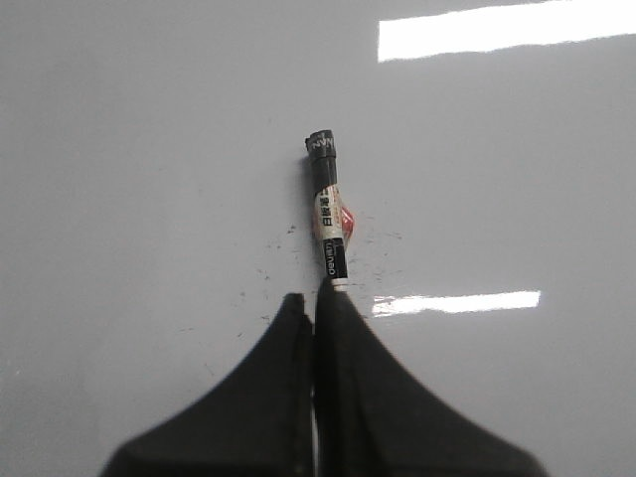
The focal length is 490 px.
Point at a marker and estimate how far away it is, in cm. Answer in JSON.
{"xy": [330, 214], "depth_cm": 33.2}
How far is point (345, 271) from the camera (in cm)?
32.5
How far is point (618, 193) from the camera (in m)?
0.357
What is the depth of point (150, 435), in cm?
6.1
